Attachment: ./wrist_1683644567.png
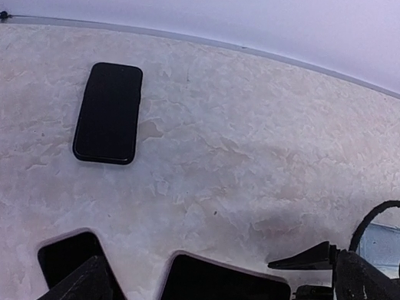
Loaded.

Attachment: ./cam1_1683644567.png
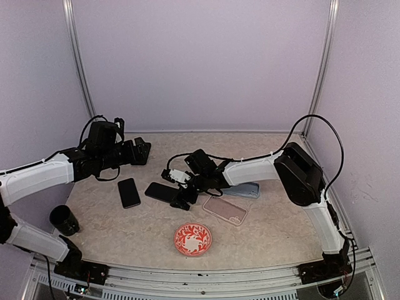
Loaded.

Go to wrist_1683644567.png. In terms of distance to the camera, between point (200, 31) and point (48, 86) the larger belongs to point (200, 31).
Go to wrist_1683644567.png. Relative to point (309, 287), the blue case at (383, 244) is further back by 19cm.
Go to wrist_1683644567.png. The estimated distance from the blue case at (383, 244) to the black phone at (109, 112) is 47cm.
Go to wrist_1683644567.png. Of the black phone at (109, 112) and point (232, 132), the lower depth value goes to the black phone at (109, 112).
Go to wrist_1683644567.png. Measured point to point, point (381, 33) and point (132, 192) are 59cm apart.
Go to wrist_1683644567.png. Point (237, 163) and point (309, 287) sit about 21cm from each other.
